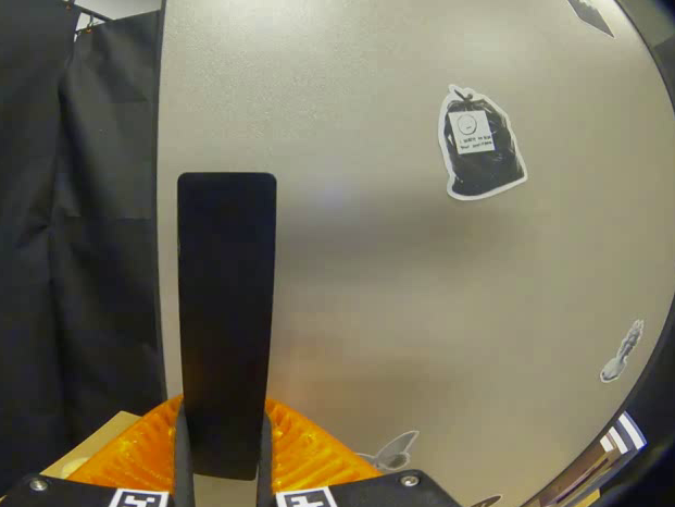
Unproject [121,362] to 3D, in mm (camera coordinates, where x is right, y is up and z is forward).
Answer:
(-610, -381, 859)

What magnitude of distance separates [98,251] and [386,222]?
0.998m

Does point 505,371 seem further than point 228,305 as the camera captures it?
Yes

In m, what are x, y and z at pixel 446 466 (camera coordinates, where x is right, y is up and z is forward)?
(0.074, -0.136, 0.165)

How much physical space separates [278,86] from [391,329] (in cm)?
11.9

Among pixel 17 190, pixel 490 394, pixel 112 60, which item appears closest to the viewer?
pixel 490 394

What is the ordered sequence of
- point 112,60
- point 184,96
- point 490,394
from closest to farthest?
1. point 184,96
2. point 490,394
3. point 112,60

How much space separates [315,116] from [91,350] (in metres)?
1.096

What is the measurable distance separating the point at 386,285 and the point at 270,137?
79 mm

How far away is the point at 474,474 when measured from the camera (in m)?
0.171

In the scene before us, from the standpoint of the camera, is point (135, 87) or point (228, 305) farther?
point (135, 87)

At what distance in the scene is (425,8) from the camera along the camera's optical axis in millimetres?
121

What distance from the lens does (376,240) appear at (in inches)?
5.41

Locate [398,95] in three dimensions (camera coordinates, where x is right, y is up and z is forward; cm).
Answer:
(2.8, 7.0, 12.8)

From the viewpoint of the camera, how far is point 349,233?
13.6 cm

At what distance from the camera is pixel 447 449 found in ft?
0.531

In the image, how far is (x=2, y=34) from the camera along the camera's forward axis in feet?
1.776

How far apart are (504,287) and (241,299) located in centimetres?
11.1

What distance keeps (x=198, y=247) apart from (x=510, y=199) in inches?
4.90

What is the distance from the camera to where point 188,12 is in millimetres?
114

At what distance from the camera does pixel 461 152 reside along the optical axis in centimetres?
13.4

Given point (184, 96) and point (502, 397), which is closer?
point (184, 96)

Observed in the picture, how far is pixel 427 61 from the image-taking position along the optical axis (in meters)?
0.126
